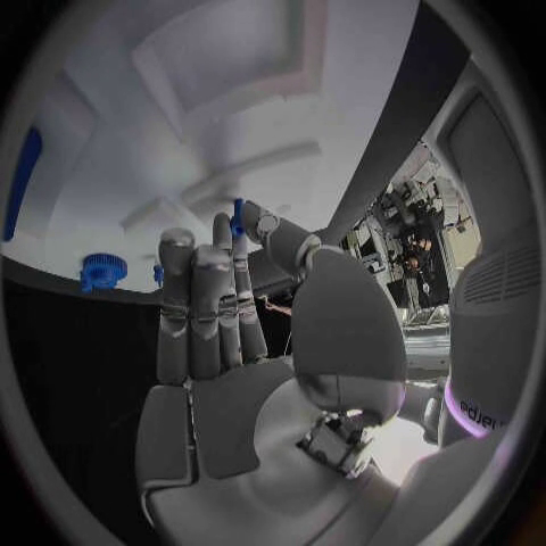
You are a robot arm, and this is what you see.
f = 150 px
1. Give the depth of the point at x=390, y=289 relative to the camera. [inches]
94 in
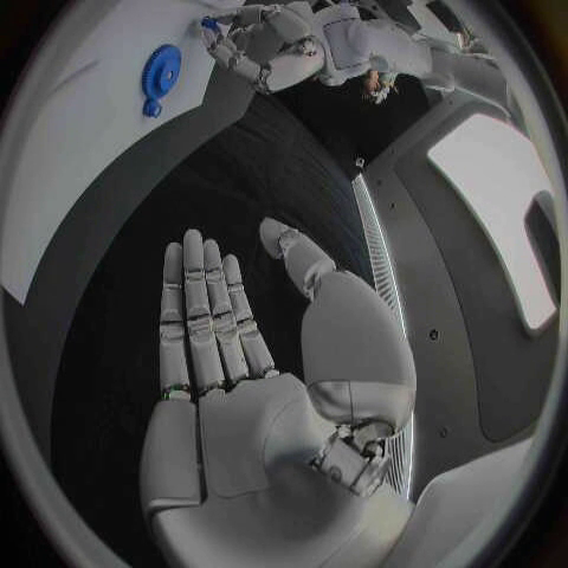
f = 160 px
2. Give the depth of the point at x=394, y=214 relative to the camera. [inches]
73 in
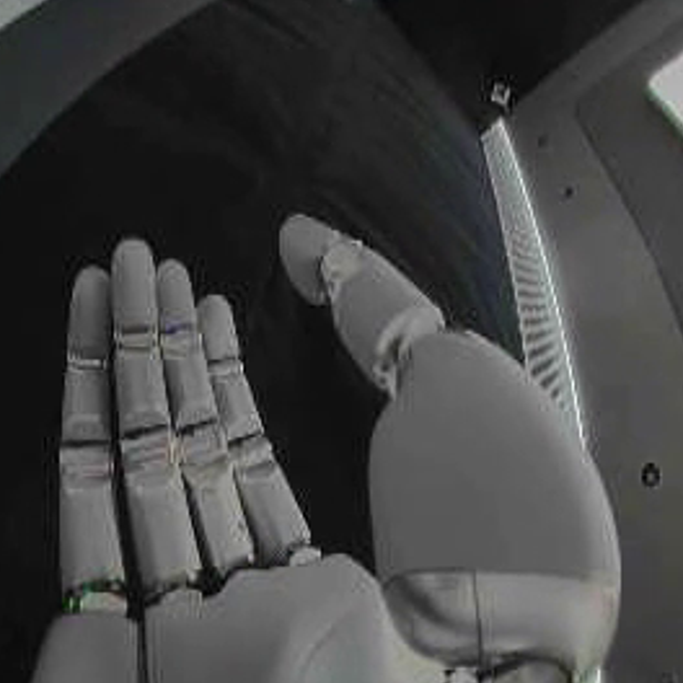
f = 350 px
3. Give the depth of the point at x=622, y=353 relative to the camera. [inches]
57 in
